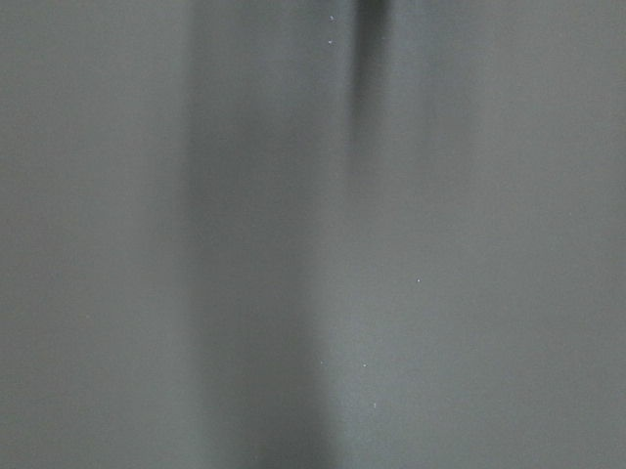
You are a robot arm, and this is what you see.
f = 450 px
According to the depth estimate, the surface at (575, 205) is 0.32 meters from the camera.
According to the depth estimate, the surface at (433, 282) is 0.33 meters from the camera.
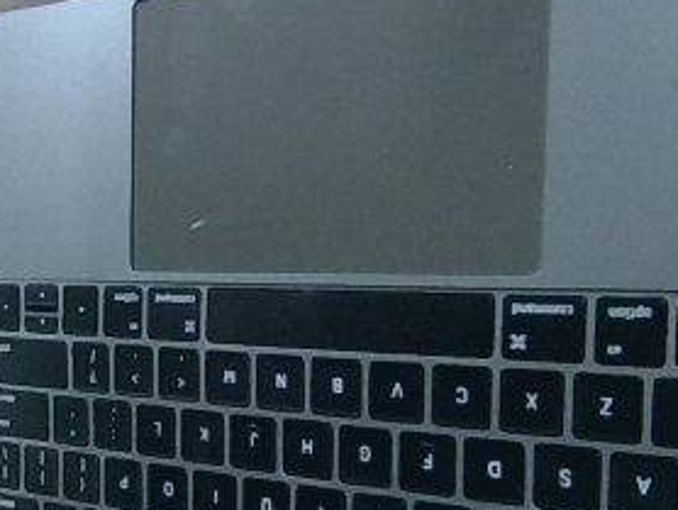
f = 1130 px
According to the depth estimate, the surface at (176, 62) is 0.35 meters from the camera.
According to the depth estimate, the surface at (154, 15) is 0.36 meters from the camera.
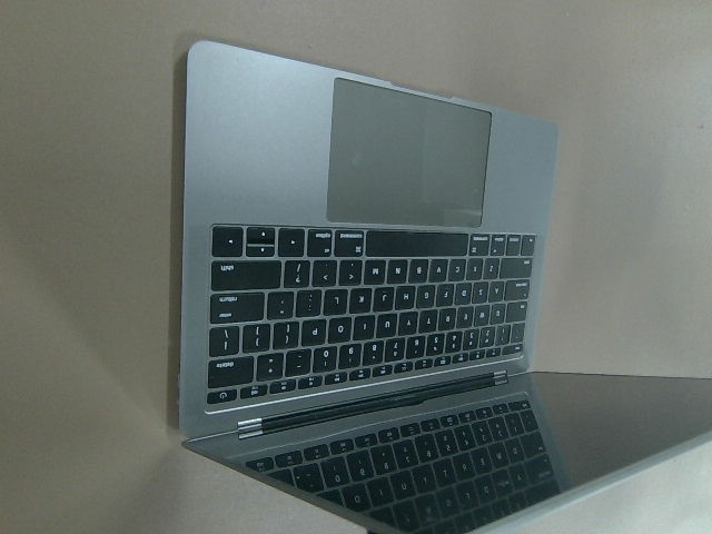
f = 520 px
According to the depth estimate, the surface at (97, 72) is 0.24 meters from the camera.
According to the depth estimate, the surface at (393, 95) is 0.33 meters from the camera.
